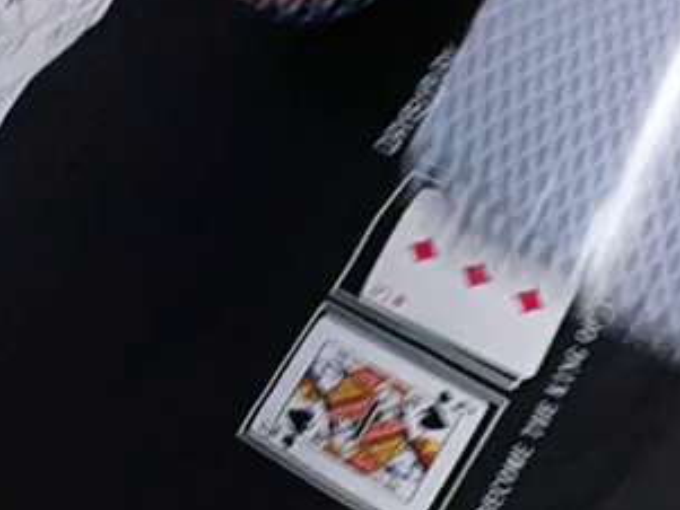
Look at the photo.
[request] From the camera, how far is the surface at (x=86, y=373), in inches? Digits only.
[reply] 14.1
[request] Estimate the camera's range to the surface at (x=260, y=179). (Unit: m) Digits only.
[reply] 0.387
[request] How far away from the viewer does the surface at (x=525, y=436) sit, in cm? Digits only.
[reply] 30.6
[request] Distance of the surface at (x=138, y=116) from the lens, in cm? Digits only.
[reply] 42.3
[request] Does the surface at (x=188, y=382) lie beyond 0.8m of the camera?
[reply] no
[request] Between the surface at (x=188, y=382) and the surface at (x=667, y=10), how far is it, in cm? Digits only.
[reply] 28.5
